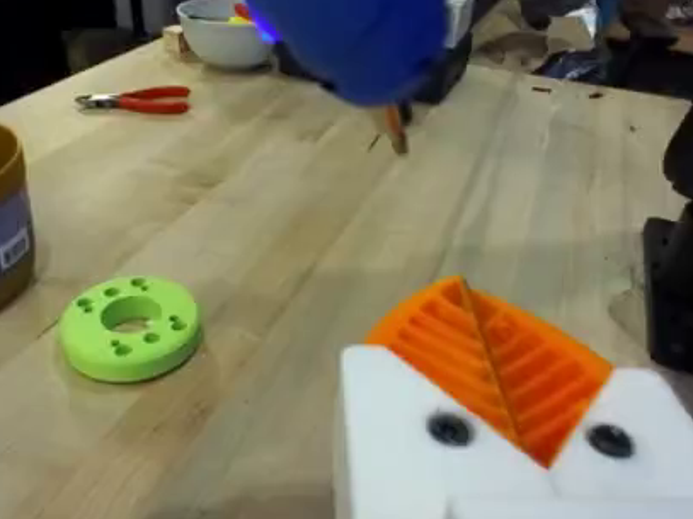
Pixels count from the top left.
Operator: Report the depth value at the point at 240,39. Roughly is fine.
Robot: 0.81 metres
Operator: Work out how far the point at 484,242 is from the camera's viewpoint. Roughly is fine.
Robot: 0.54 metres
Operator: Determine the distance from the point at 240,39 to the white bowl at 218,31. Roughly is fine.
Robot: 0.03 metres
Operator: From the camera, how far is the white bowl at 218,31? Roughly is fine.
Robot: 0.80 metres
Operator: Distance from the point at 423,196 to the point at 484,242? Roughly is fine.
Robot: 0.09 metres
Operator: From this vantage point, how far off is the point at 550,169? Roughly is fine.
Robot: 0.67 metres
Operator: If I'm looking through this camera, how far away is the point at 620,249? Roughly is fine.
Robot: 0.55 metres
